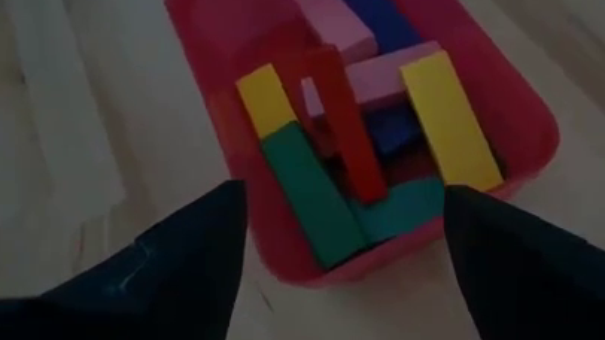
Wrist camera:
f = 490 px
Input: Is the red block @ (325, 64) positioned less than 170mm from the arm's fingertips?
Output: Yes.
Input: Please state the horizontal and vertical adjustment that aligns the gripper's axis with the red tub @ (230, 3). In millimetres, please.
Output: 56mm left / 17mm up.
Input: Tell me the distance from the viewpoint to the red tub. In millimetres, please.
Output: About 291mm.
